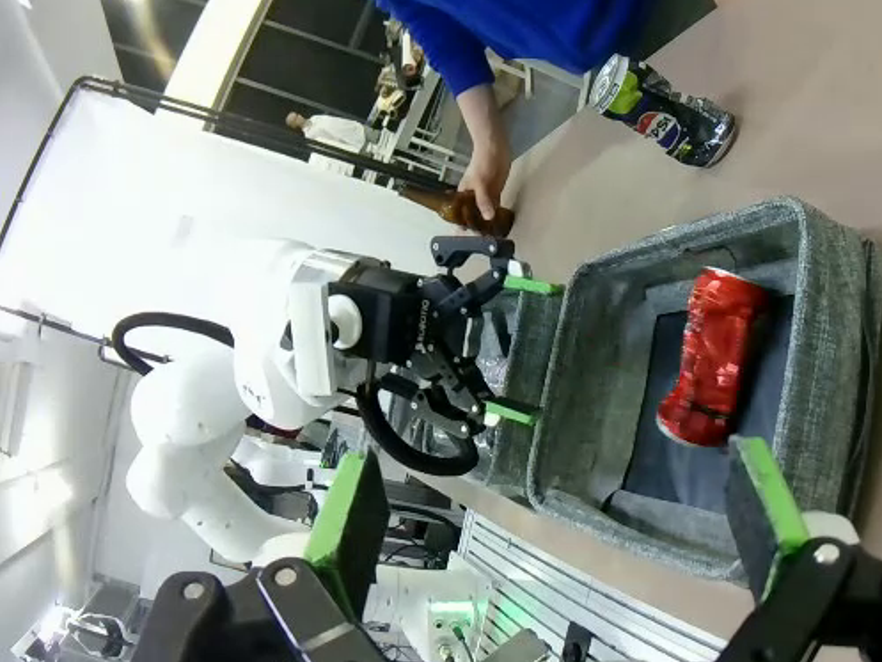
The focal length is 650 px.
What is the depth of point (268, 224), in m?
2.16
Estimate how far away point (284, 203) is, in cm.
221.3
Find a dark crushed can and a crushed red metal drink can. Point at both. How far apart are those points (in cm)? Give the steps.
Dark crushed can: at (693, 130), depth: about 54.8 cm
Crushed red metal drink can: at (698, 410), depth: about 44.1 cm
Offset in the image plane: about 22.8 cm
Depth offset = 54.8 - 44.1 = 10.7 cm
Straight-line distance = sqrt(offset in the image plane^2 + depth offset^2) = sqrt(22.8^2 + 10.7^2) = 25.2 cm
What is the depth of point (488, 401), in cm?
47.2
